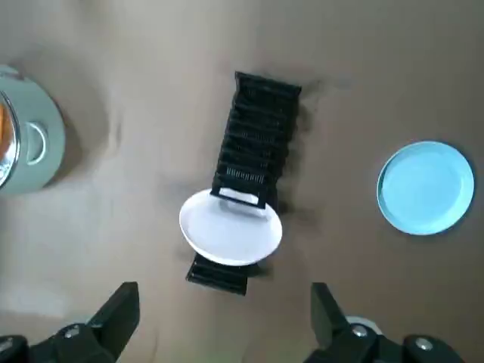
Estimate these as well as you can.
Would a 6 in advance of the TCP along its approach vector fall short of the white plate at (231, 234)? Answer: yes
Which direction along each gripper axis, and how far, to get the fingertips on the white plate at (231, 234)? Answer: 0.6 in left, 3.2 in down, 14.5 in forward
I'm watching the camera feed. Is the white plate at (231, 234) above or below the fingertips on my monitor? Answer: above
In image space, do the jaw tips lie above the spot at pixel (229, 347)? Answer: yes
